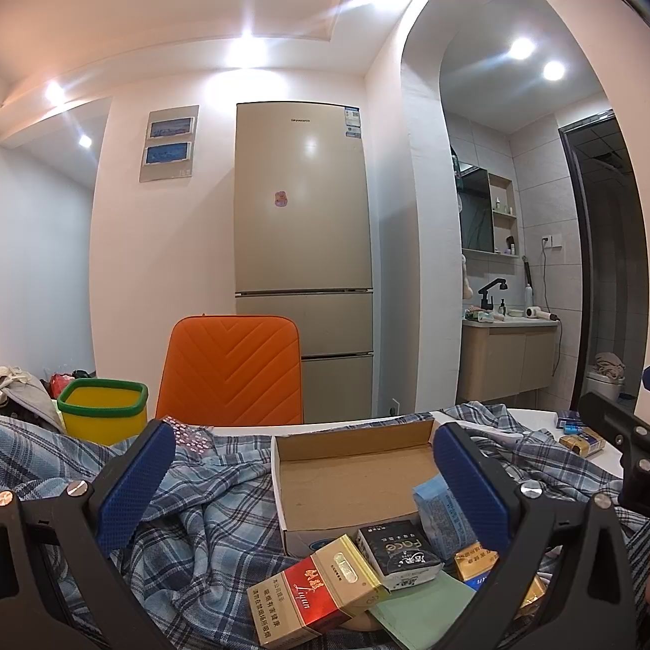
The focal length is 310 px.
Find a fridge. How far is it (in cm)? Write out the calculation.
Position in the image: (301, 211)
Opposite edges: (235, 263), (370, 260)
Span in the image = √((370 − 235)² + (263 − 260)²) = 135 px
Real span ≈ 50.9 cm
Distance = focal length × real span ÷ span in the image = 310 × 50.9 ÷ 135 = 116.9 cm
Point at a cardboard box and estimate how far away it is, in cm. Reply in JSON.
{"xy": [329, 587], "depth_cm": 14.5}
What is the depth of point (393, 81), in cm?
117.2
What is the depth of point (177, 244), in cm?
150.6
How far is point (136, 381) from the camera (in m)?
1.564
